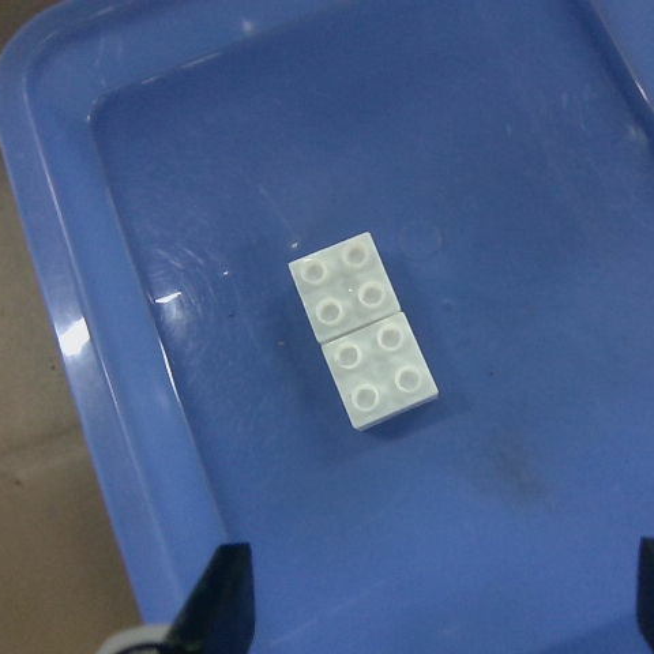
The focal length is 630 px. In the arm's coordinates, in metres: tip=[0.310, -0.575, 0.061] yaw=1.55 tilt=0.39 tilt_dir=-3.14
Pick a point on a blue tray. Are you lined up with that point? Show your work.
Blue tray: pixel (590, 198)
Spot straight below the gripper: (432, 541)
Gap right in the picture ≈ 0.067 m
Gap up in the picture ≈ 0.128 m
Picture right, in the arm's axes = (cos(yaw), sin(yaw)) = (cos(1.55), sin(1.55)) = (0.021, 1.000)
Picture up, in the arm's axes = (-sin(yaw), cos(yaw)) = (-1.000, 0.021)
Move = gap right × picture right + gap up × picture up = 0.067 × (0.021, 1.000) + 0.128 × (-1.000, 0.021) = (-0.127, 0.070) m
Target = tip + move = (0.310, -0.575) + (-0.127, 0.070) = (0.183, -0.505) m
Distance to move = √((-0.127)² + 0.070²) = 0.145 m
Lined up (within 0.02 m)? 0.145 ≥ 0.02, so no
